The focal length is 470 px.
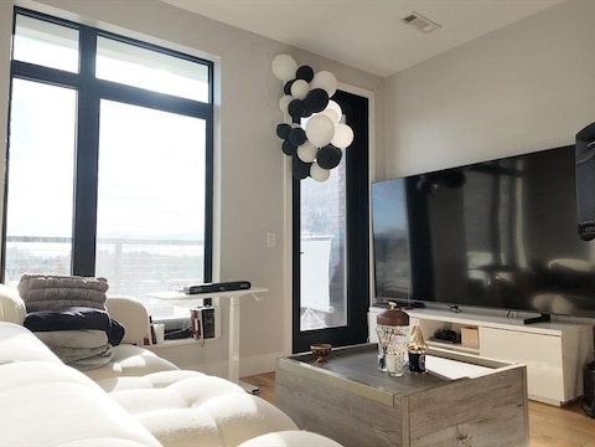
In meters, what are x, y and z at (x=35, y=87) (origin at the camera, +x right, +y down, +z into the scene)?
(-1.63, -0.84, 3.00)

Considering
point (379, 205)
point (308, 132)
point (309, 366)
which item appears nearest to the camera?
point (309, 366)

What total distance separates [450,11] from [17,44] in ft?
9.48

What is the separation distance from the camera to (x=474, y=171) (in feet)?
11.3

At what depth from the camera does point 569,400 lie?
276 centimetres

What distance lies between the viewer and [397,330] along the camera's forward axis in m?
1.88

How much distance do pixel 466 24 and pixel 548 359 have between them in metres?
2.49

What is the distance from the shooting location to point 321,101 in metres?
3.53

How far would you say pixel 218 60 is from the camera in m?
3.63

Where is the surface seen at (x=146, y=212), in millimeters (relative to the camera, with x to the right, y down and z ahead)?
(-1052, -74, 3342)

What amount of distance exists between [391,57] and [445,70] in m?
0.50

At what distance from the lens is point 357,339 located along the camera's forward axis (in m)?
4.34

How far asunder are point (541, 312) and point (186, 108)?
2.87m

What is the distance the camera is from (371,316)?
409cm

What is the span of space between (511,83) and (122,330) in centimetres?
319

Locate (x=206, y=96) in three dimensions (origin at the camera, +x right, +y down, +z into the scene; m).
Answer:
(-0.70, -0.98, 3.67)

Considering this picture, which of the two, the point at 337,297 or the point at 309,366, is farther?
the point at 337,297

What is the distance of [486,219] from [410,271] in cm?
81

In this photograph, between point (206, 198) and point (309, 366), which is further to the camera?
point (206, 198)

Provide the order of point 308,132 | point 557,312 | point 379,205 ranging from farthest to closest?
1. point 379,205
2. point 308,132
3. point 557,312

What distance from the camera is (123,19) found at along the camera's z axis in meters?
3.21

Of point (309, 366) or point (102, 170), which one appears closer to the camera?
point (309, 366)

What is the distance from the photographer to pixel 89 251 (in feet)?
10.1
